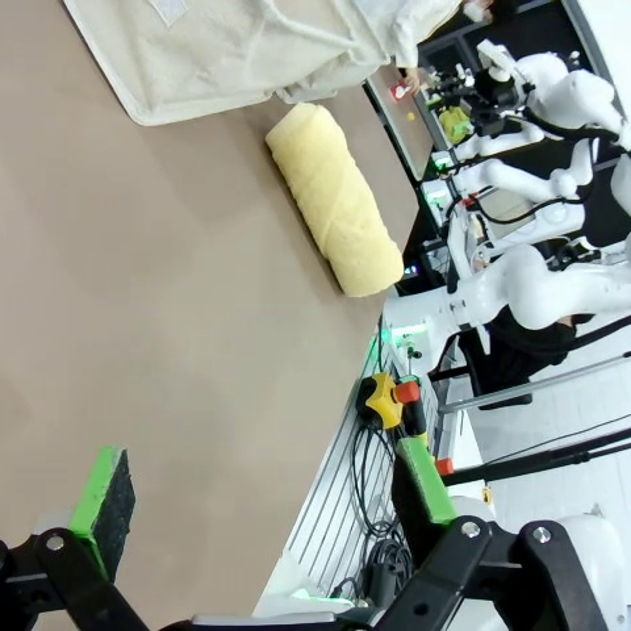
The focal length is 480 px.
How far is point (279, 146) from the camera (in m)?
0.49
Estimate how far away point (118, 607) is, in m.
0.08
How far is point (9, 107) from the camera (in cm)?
24.3
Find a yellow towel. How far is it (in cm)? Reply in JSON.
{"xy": [306, 141], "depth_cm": 46.9}
